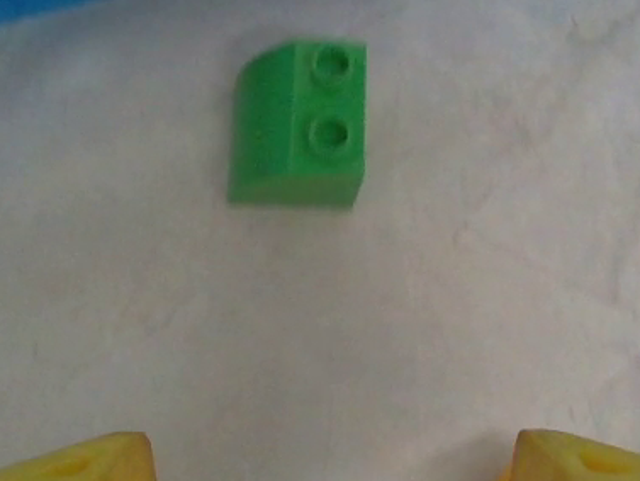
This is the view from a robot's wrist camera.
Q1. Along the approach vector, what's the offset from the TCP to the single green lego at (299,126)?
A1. 6.8 cm

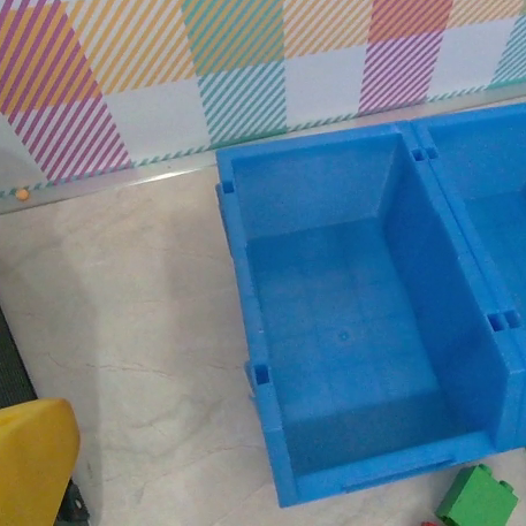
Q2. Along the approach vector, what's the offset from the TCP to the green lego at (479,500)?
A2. 12.3 cm

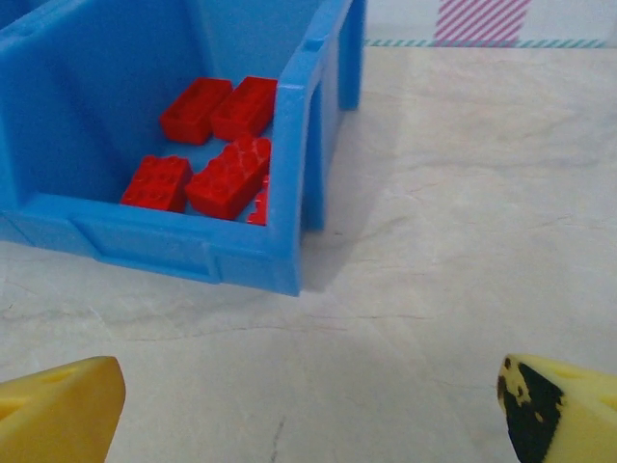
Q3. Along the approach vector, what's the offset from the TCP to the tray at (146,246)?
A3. 9.3 cm

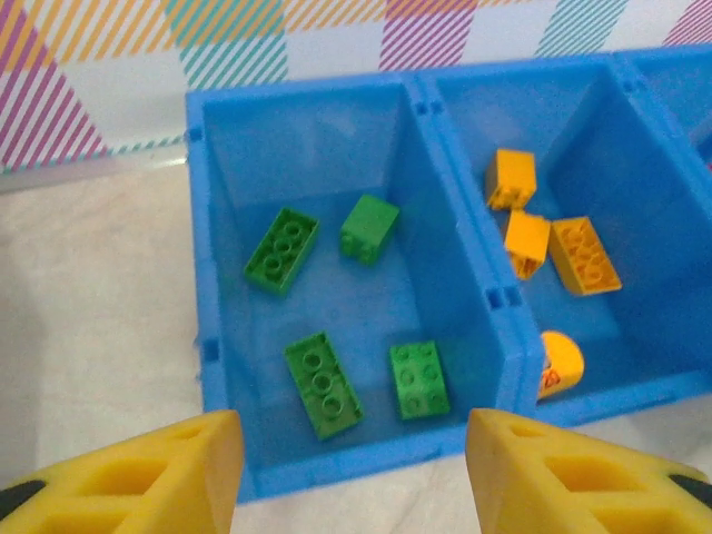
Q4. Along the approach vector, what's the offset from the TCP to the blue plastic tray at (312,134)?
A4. 25.6 cm

